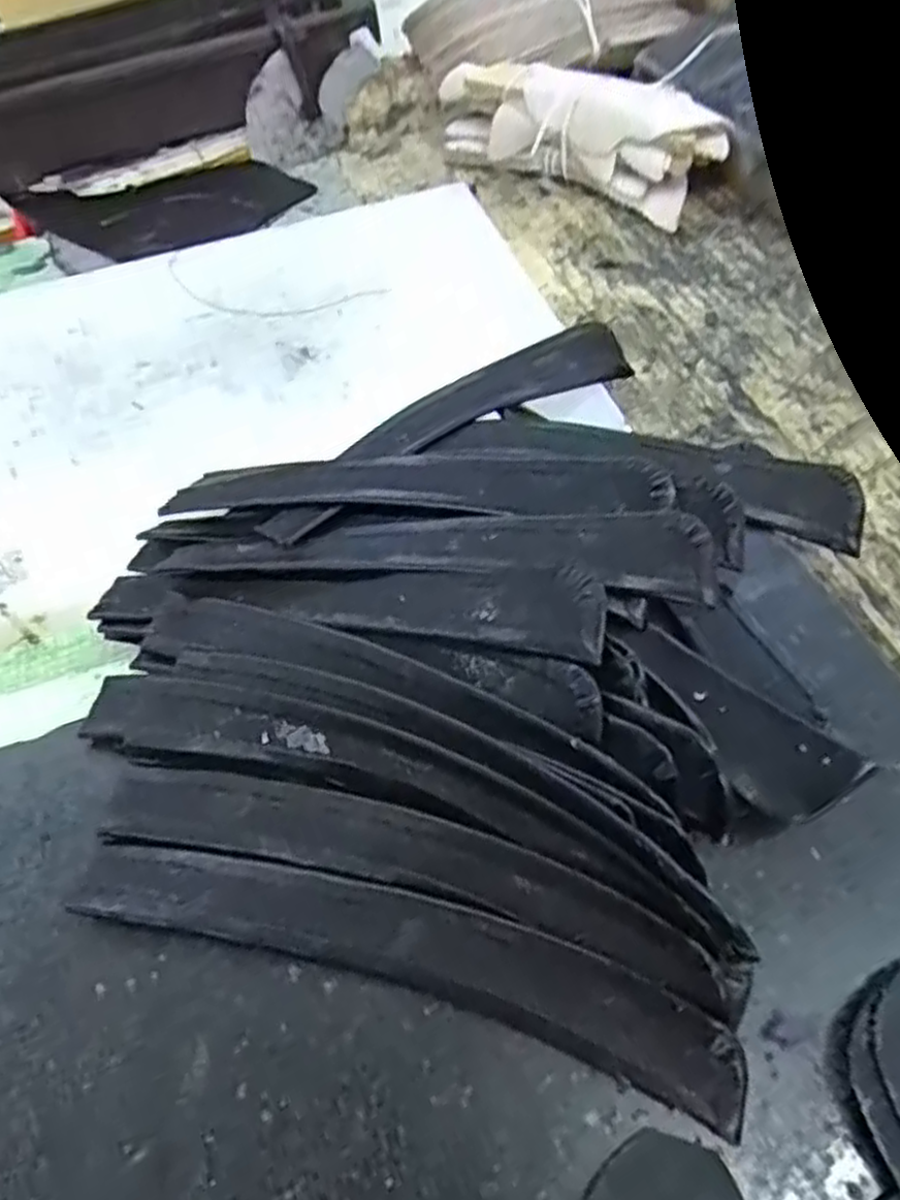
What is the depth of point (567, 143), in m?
0.410
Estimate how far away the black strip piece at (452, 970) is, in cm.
18.4
